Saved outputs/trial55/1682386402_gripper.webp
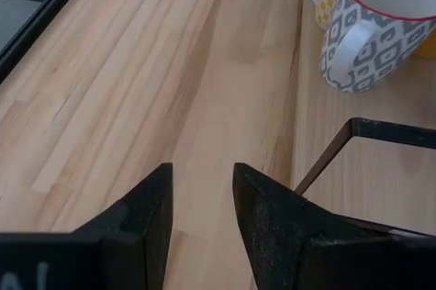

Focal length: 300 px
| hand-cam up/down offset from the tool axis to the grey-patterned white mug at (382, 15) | 60 mm up |
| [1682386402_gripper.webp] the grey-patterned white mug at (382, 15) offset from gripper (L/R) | 149 mm to the right |
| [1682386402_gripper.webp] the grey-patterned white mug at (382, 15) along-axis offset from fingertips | 154 mm |
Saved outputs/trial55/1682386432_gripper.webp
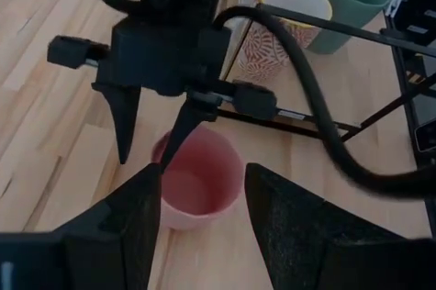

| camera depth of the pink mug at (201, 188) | 335 mm |
